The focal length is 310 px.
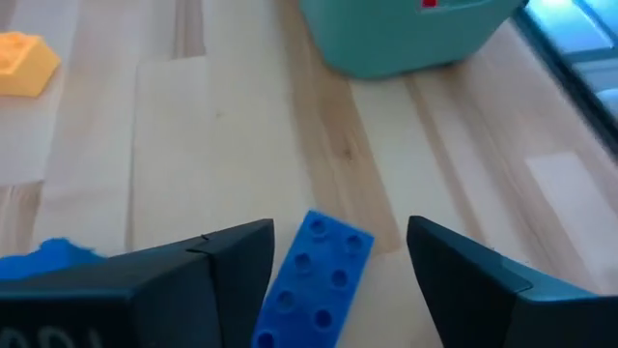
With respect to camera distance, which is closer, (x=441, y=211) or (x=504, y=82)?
(x=441, y=211)

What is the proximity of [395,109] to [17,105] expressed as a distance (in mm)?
225

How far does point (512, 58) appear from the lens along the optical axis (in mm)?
216

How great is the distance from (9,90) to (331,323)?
0.740 ft

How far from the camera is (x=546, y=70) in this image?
0.212 m

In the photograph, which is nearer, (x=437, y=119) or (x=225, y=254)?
(x=225, y=254)

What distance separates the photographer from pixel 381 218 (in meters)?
0.157

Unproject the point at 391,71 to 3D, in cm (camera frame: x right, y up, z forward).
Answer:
(5.0, 6.6, 19.5)

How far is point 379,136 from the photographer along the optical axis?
182 millimetres

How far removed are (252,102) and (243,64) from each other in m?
0.033

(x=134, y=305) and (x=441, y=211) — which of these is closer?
(x=134, y=305)

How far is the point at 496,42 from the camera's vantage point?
22.3 cm

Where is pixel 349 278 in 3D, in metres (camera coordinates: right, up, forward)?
(0.015, -0.043, 0.131)

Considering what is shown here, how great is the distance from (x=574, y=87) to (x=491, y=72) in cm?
5.2

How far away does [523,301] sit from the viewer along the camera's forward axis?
0.055 m

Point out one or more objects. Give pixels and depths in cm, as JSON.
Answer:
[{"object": "blue block", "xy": [314, 281], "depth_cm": 13.0}]

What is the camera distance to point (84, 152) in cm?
17.0

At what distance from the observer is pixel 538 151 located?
0.182 metres
